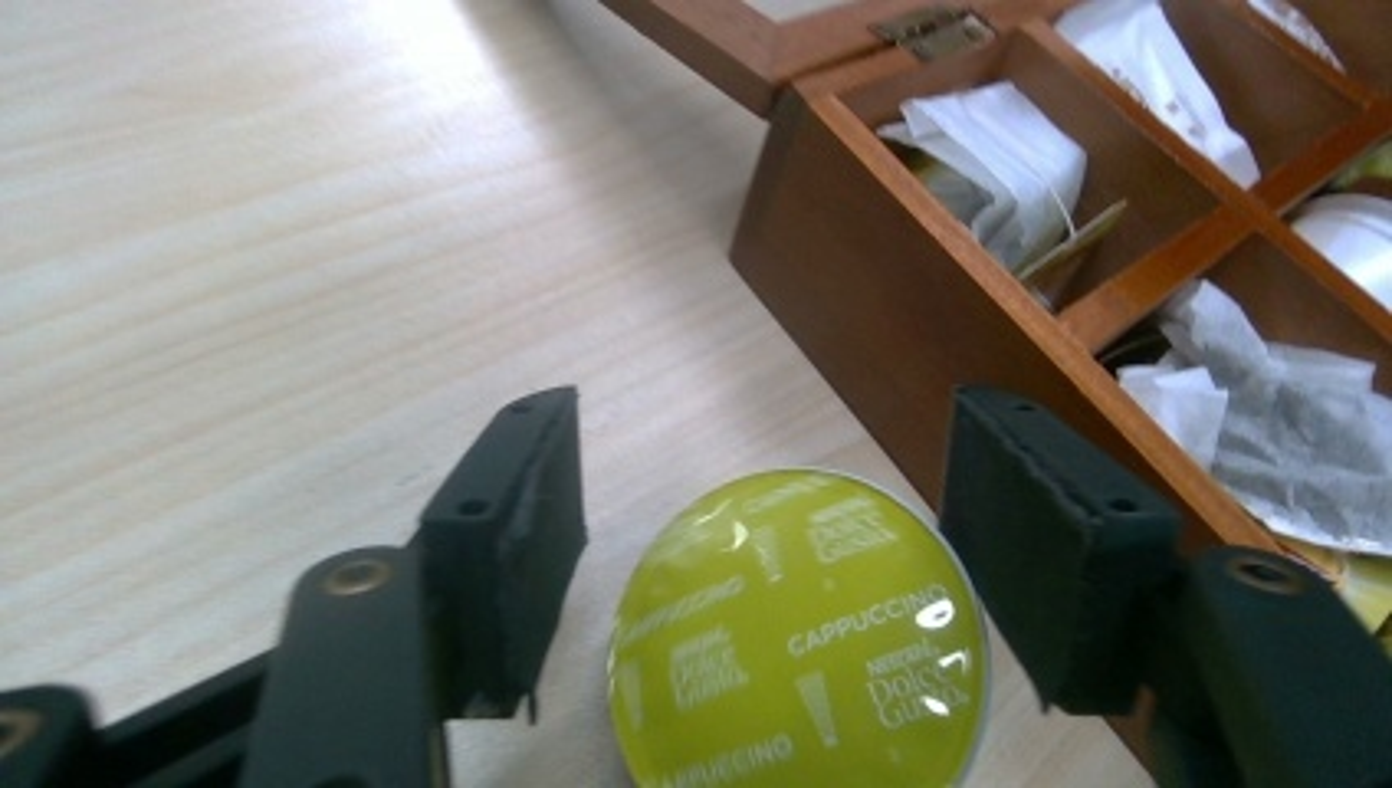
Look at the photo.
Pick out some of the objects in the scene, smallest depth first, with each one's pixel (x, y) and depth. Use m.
1. green round lid container: [786, 628], 0.092 m
2. white paper tea bag: [1305, 441], 0.115 m
3. white paper tea bag: [1012, 175], 0.131 m
4. brown wooden box: [855, 261], 0.134 m

